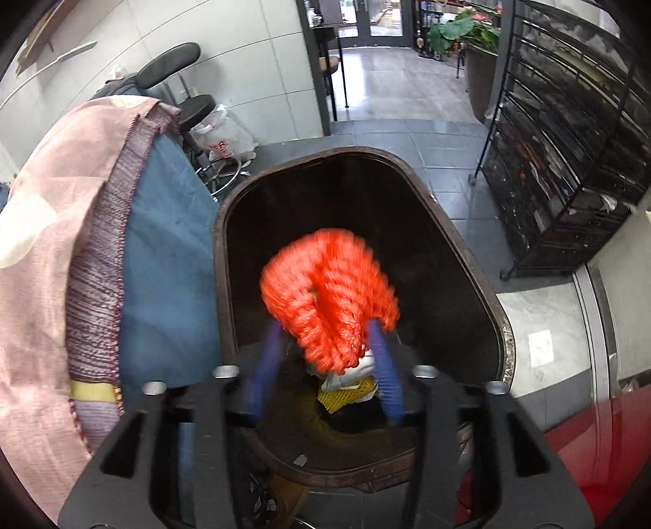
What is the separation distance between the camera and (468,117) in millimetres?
1405

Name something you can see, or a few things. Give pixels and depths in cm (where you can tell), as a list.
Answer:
- white scrap [357, 371]
- white plastic bag [223, 138]: 97.6 cm
- dark brown trash bin [459, 232]
- blurred orange foam net [329, 293]

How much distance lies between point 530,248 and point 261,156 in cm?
122.2

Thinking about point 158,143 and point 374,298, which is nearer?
point 374,298

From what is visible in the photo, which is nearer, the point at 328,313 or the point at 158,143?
the point at 328,313

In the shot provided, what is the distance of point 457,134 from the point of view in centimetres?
109.2

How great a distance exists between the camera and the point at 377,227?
0.346 metres

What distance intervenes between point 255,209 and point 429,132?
47.93 inches

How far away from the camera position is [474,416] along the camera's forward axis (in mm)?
63

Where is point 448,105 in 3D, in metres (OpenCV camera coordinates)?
(0.961, -1.254, 1.525)

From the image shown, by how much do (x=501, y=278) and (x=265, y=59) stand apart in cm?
126.0

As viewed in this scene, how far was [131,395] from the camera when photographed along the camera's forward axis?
0.097 metres

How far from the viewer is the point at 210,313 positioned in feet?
0.809

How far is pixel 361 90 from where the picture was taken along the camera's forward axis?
1792 mm

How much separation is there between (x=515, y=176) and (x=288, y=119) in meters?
1.030

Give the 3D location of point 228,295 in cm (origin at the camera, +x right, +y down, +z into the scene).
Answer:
(-8.1, 2.6, 19.5)

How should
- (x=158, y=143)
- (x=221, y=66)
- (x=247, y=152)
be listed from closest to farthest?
(x=158, y=143)
(x=221, y=66)
(x=247, y=152)

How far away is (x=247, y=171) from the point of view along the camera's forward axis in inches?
42.50
